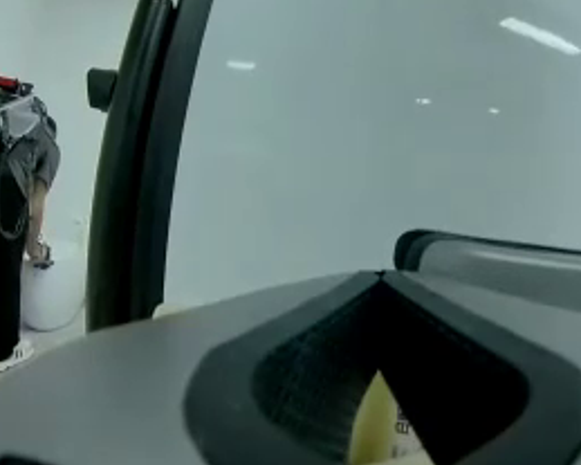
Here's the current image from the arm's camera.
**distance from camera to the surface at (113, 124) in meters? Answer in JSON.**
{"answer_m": 0.162}

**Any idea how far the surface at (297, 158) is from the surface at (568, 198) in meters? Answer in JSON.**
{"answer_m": 0.282}

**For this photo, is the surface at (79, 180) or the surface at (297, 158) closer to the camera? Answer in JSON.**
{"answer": "surface at (297, 158)"}

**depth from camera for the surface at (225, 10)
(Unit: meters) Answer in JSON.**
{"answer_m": 0.171}

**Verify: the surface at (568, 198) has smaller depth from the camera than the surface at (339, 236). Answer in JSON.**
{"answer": false}

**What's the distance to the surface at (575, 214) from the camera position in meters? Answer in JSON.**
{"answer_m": 0.279}

